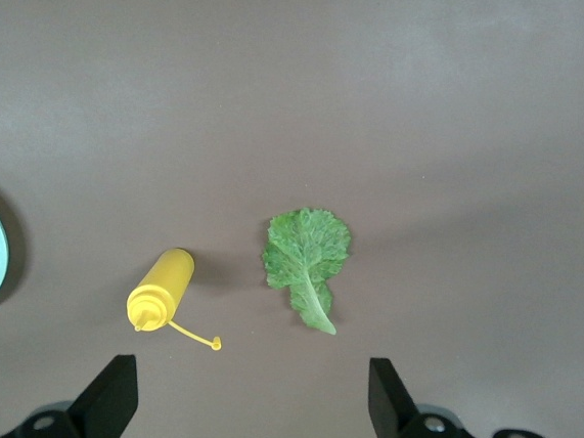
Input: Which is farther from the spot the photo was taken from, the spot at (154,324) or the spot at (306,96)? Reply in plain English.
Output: The spot at (306,96) is deeper.
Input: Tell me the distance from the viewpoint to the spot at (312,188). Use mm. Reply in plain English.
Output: Somewhere near 518 mm.
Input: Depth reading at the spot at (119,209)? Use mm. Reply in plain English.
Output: I'd say 500 mm.
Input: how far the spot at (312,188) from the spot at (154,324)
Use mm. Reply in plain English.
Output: 255 mm or so.
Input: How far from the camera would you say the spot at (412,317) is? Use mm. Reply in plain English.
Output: I'd say 573 mm.
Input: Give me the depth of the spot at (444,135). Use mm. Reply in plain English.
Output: Somewhere near 518 mm.
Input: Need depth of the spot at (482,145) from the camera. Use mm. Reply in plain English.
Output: 525 mm, roughly.
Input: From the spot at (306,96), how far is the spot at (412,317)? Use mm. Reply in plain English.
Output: Estimated: 343 mm.
